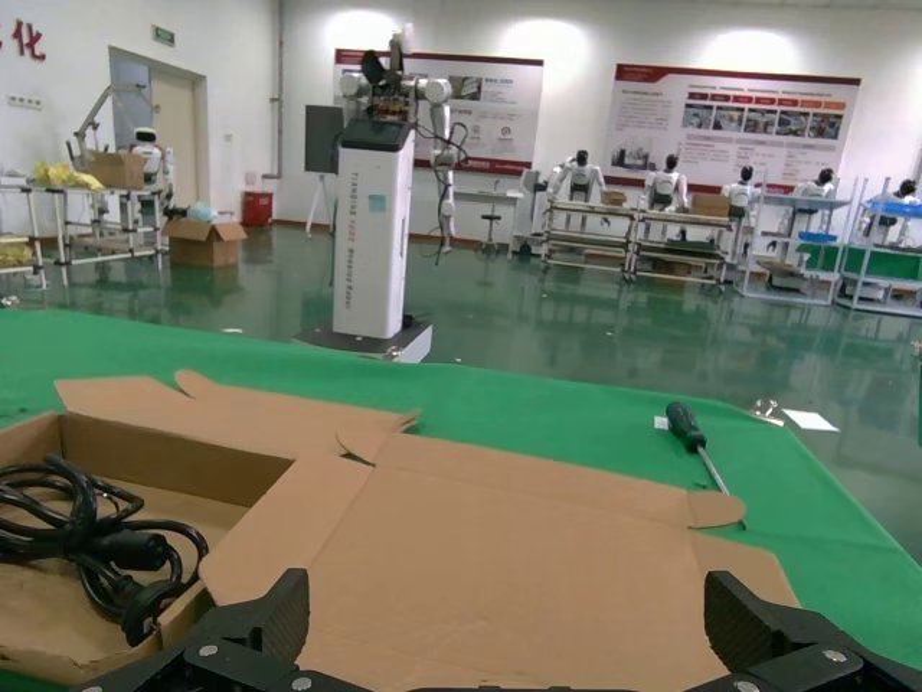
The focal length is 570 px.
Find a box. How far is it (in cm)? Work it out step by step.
Location: (199, 244)
Edge pixels: (171, 241), (238, 245)
Apparent span = √((238 − 171)² + (245 − 241)²) = 67 px
True span ≈ 58.4 cm
Depth = focal length × true span ÷ apparent span = 570 × 58.4 ÷ 67 = 496.8 cm
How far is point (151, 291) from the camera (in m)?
4.105
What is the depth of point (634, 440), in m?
0.655
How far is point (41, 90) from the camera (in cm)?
463.6
